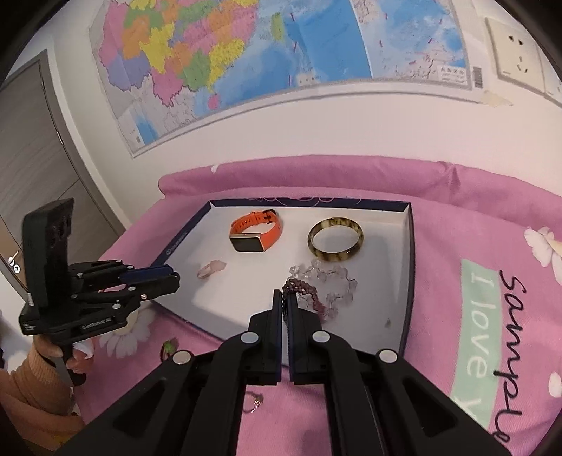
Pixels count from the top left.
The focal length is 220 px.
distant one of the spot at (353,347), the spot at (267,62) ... the spot at (267,62)
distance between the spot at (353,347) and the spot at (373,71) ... 30.4 cm
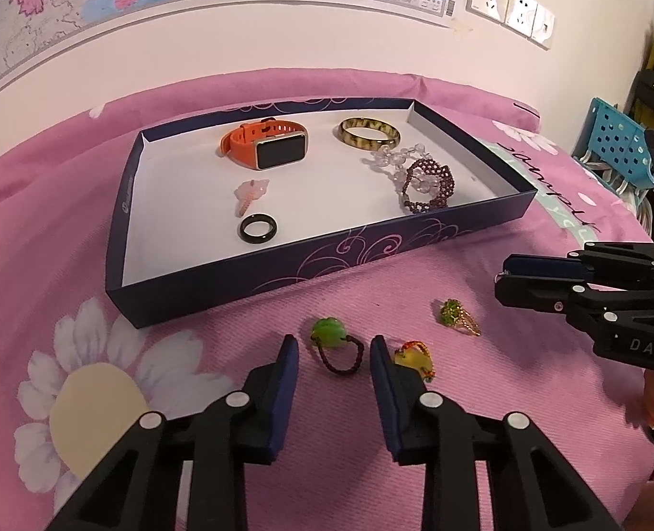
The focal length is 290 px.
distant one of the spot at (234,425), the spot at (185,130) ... the spot at (185,130)
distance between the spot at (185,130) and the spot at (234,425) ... 25.1 cm
